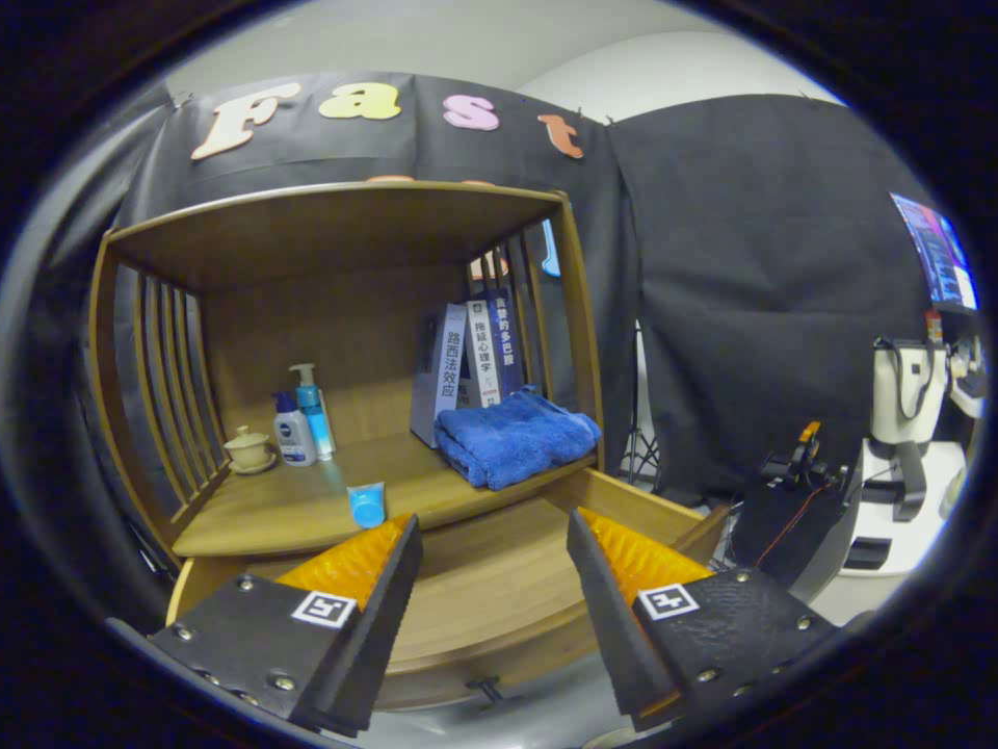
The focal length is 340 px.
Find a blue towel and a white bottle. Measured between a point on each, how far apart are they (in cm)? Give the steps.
Blue towel: at (516, 438), depth ≈ 36.1 cm
White bottle: at (290, 422), depth ≈ 45.4 cm
Gap in the image plane ≈ 33.7 cm
Depth gap = 45.4 - 36.1 = 9.3 cm
Distance = √(gap in the image plane² + depth gap²) = √(33.7² + 9.3²) = 35.0 cm
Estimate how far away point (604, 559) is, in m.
0.10
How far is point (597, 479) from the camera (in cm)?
39.2
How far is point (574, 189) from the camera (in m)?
0.97
